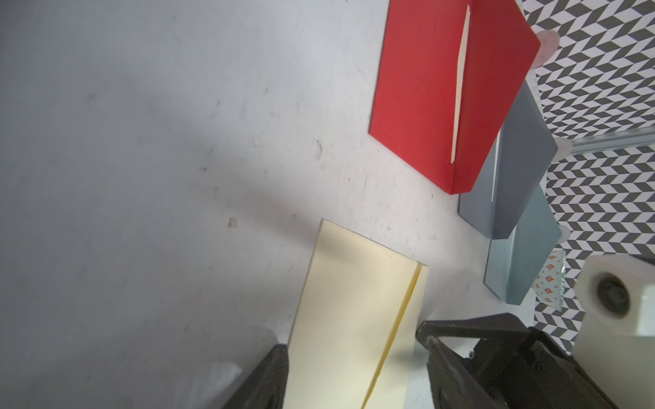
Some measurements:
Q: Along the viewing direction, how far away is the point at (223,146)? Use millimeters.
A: around 81 millimeters
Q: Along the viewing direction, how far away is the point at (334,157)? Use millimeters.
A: around 117 millimeters
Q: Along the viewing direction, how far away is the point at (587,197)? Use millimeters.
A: around 632 millimeters
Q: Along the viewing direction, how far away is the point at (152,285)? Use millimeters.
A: around 69 millimeters
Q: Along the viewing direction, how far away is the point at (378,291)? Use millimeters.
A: around 145 millimeters
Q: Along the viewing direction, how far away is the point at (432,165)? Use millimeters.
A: around 186 millimeters
